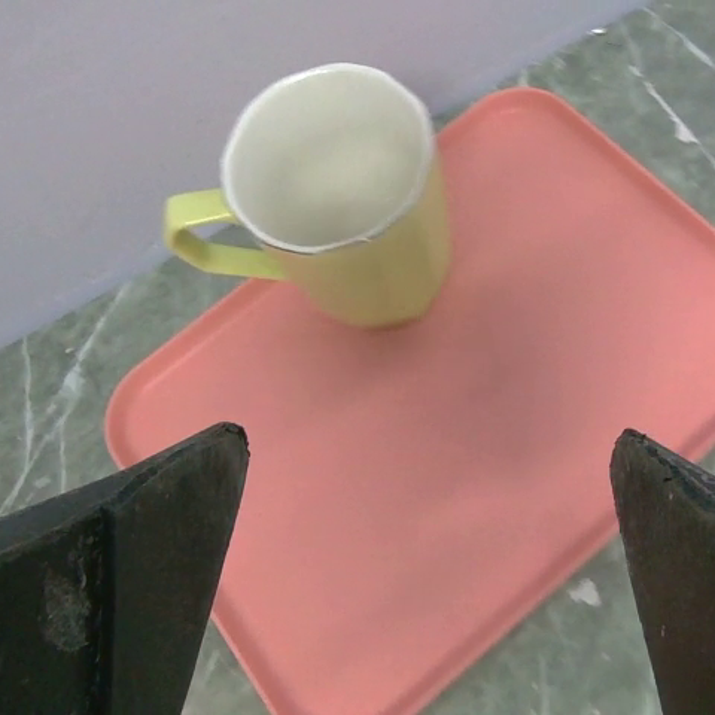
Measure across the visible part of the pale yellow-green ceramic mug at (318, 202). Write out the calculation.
Real span ≈ 8.9 cm
Endpoints: (290, 280), (369, 68)
Apparent span = √((369 − 290)² + (280 − 68)²) = 226 px
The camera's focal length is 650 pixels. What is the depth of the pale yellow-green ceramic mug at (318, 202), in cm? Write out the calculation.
Distance from the camera = focal length × real span ÷ apparent span = 650 × 8.9 ÷ 226 = 25.6 cm
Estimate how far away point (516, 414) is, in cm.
31.7
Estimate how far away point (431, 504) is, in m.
0.31
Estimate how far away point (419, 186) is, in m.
0.23
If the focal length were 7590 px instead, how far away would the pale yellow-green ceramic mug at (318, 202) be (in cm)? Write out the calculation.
Distance from the camera = focal length × real span ÷ apparent span = 7590 × 8.9 ÷ 226 = 298.9 cm
